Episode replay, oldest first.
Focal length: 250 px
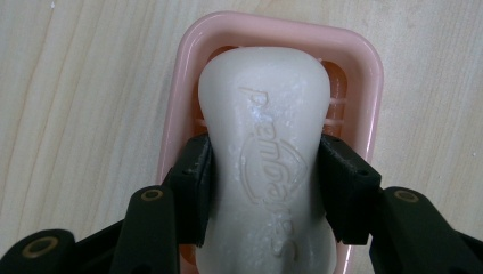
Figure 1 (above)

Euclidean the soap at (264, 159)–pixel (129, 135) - 9 cm
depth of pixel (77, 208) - 14 cm
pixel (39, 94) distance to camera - 14 cm
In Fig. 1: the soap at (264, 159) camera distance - 7 cm
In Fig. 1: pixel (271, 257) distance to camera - 7 cm
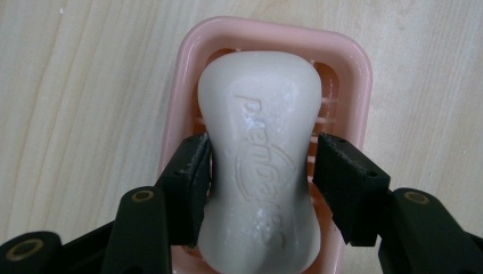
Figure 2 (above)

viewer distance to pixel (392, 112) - 14 cm
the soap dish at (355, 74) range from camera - 11 cm
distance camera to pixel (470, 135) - 13 cm
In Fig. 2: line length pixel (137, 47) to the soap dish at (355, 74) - 12 cm
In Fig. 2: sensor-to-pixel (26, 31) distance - 14 cm
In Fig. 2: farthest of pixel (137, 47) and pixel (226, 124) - pixel (137, 47)
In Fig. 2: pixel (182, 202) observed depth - 7 cm
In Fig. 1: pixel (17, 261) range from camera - 5 cm
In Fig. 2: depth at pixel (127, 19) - 14 cm
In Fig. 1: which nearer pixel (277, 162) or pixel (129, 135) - pixel (277, 162)
